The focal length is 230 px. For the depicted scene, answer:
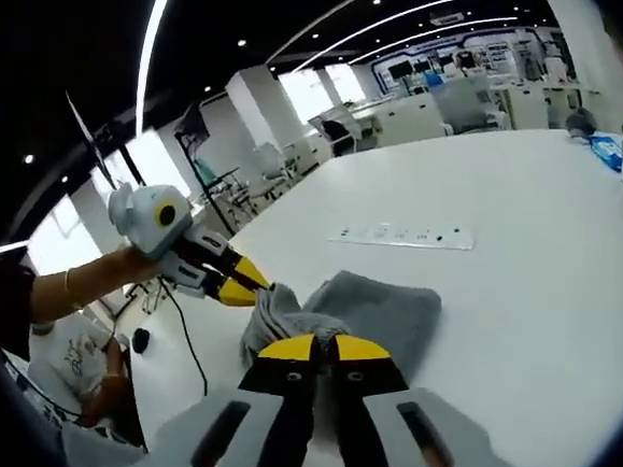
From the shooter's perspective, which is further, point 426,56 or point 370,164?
point 426,56

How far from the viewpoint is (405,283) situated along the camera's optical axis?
29.1cm

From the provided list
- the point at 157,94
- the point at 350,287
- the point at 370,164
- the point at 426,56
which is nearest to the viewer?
the point at 350,287

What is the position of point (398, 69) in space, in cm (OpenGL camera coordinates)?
(211.9, 409.8, -429.7)

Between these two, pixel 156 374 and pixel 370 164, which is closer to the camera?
pixel 156 374

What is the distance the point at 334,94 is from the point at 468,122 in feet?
15.97

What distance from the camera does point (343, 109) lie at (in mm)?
2608

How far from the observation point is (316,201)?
708 mm

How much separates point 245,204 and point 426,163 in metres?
3.03

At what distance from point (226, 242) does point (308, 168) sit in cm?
406.6

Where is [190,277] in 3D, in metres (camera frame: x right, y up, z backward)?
(-0.131, -0.047, -0.221)

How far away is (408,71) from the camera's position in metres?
4.19

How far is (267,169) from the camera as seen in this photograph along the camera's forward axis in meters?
3.37

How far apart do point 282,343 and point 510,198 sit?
0.44 meters

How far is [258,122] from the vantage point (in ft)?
13.21

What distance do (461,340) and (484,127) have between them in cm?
224.7

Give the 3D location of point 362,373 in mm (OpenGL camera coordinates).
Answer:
(18, -52, -71)

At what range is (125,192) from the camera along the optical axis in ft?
0.59

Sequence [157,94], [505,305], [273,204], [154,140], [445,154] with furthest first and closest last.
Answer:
1. [154,140]
2. [157,94]
3. [273,204]
4. [445,154]
5. [505,305]

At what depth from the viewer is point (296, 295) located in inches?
14.99

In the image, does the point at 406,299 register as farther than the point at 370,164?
No

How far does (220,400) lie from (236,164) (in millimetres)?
4871

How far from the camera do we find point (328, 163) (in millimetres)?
1078
